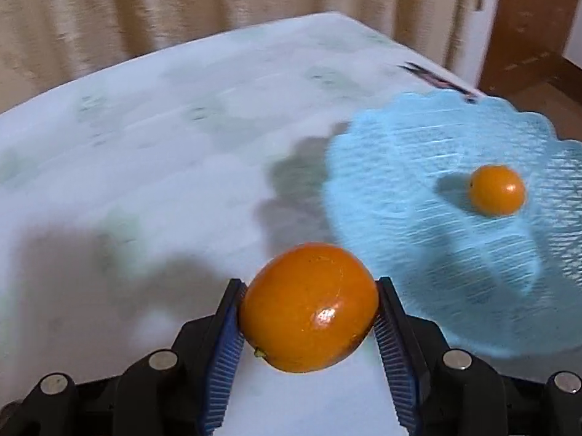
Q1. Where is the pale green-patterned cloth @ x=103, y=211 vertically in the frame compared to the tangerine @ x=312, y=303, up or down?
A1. up

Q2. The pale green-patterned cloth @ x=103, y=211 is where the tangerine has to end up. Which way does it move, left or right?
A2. left

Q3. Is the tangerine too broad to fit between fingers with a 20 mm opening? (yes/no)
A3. yes

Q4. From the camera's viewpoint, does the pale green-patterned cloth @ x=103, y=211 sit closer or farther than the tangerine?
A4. farther

